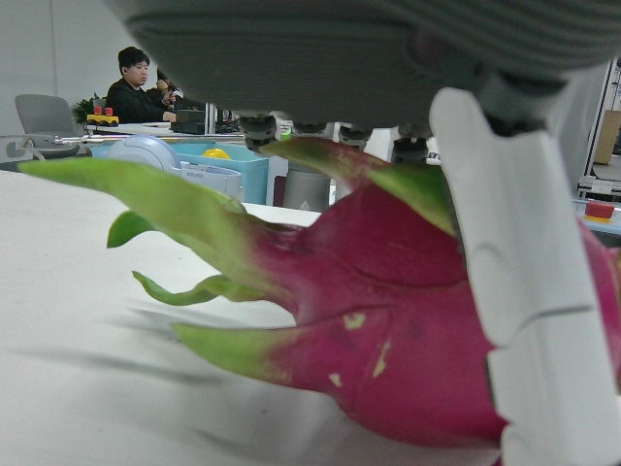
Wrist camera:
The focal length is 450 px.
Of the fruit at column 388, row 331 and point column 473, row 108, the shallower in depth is point column 473, row 108.
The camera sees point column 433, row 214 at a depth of 125 mm.
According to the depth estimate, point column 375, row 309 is 131 mm from the camera.
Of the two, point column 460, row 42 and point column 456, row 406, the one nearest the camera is point column 460, row 42.
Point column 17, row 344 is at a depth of 209 mm.
